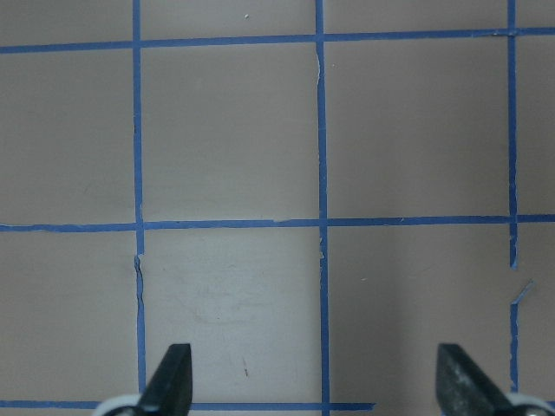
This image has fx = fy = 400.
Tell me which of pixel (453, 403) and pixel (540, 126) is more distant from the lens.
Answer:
Pixel (540, 126)
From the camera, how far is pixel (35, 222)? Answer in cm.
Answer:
About 53.3 centimeters
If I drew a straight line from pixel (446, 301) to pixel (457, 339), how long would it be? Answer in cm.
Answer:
About 5.1 centimeters
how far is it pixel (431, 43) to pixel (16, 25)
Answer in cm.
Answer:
About 54.7 centimeters
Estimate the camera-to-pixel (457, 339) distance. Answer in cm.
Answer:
About 51.5 centimeters
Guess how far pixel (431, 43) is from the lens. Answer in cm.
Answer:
About 51.1 centimeters
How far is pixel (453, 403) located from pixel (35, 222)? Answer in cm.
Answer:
About 55.8 centimeters
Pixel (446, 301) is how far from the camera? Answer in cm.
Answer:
About 51.5 centimeters
